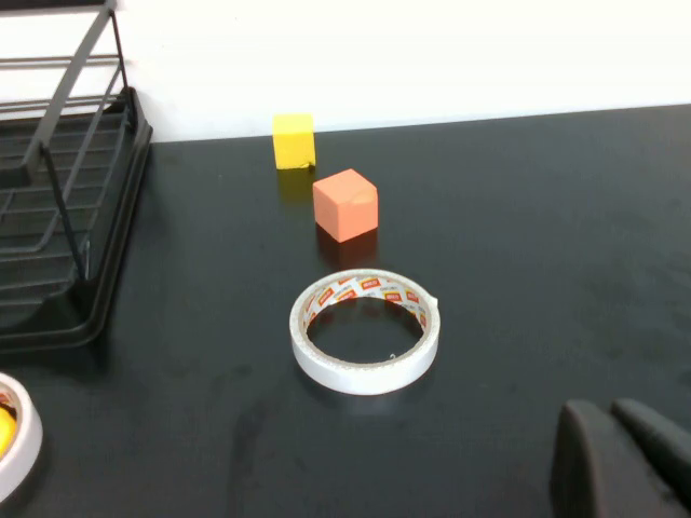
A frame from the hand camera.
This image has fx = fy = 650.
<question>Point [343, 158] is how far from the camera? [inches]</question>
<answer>Approx. 23.0 in.</answer>
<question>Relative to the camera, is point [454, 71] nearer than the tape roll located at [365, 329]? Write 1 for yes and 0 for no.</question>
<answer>0</answer>
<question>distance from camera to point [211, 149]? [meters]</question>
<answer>Approx. 0.599 m.</answer>
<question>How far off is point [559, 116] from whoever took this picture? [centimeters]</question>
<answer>Approx. 63.7 cm.</answer>
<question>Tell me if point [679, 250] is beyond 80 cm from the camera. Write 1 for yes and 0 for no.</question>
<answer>0</answer>
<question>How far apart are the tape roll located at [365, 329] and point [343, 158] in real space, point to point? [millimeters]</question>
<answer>Approx. 215 mm.</answer>
